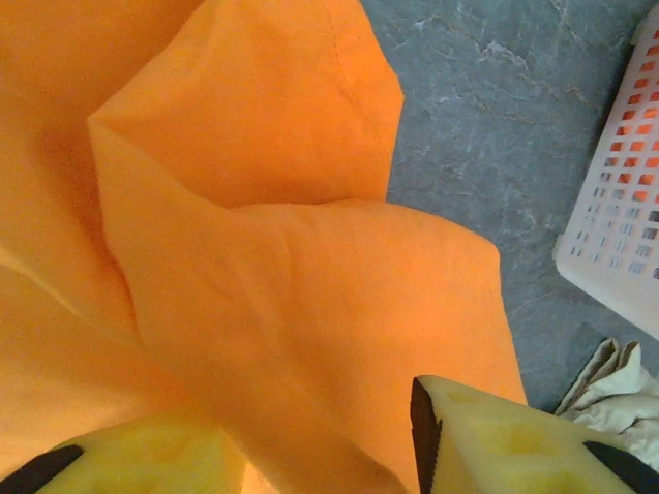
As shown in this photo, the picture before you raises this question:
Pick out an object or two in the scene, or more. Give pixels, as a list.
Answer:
- orange cloth (268,257)

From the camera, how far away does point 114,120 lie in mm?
117

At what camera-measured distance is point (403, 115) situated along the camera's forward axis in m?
0.203

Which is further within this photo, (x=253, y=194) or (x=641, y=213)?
(x=641, y=213)

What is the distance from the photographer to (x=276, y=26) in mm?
150

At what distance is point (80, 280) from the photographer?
0.335 feet

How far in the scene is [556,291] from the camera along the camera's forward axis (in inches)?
12.69

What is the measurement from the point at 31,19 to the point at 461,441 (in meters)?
0.162

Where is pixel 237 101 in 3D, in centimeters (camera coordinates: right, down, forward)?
(-3.3, -5.2, 14.5)

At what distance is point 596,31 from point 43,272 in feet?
1.064

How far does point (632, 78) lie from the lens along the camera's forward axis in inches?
10.59

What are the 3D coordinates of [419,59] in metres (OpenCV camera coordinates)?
(0.044, -0.092, 0.199)

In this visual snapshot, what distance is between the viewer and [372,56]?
183 mm

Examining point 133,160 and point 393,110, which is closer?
point 133,160

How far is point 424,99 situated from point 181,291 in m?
0.161

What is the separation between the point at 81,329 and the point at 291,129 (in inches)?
4.24

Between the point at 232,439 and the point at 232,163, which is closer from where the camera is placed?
the point at 232,439

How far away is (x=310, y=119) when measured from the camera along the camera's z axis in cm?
17.4
